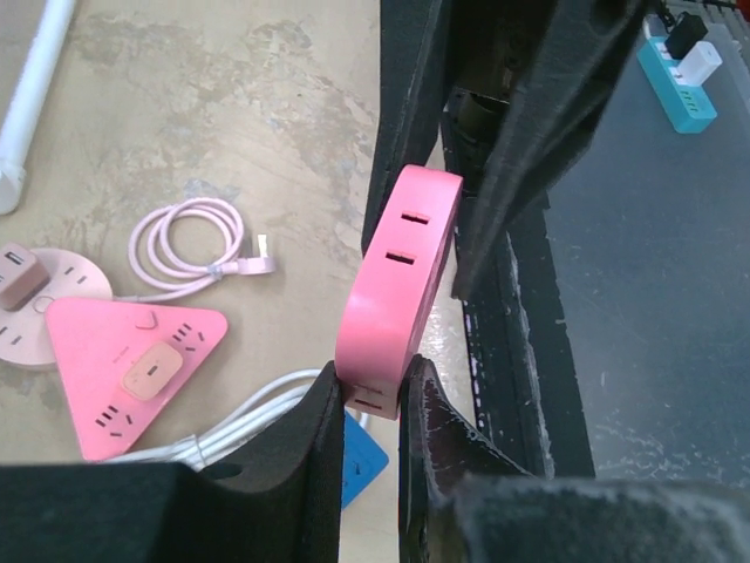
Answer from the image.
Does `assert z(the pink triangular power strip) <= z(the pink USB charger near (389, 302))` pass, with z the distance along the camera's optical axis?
No
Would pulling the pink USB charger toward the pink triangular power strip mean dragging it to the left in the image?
Yes
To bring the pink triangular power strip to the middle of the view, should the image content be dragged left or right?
Right
